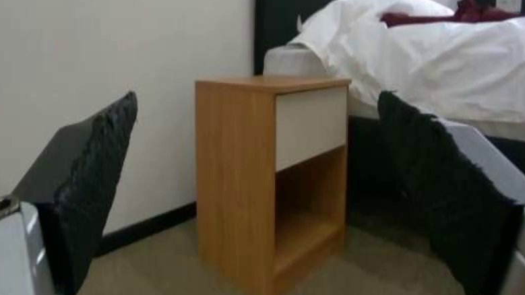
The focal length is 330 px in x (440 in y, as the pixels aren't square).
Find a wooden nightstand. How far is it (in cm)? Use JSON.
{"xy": [271, 132], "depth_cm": 79.2}
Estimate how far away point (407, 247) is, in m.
1.089
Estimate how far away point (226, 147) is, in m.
0.909
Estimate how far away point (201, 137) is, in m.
0.985
